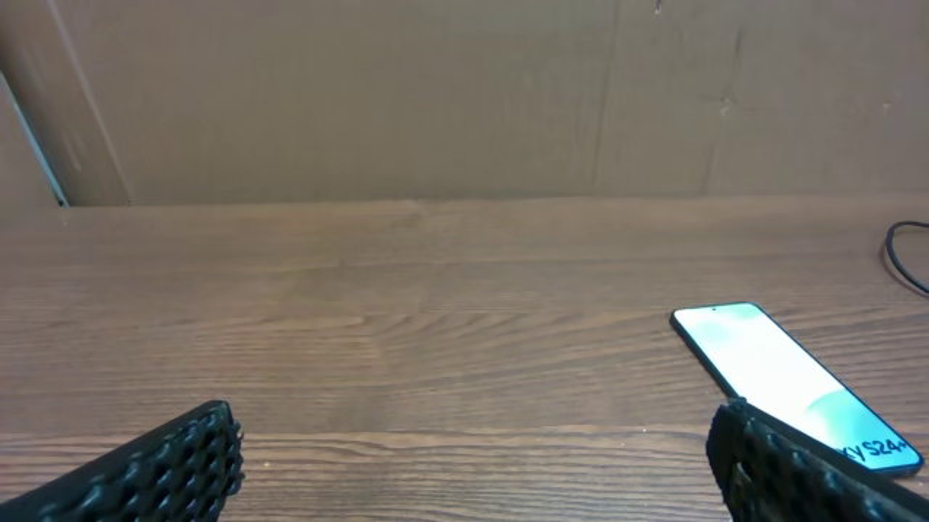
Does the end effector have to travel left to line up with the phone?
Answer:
no
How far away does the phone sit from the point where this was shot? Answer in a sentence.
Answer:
The estimated depth of the phone from the camera is 32.3 centimeters.
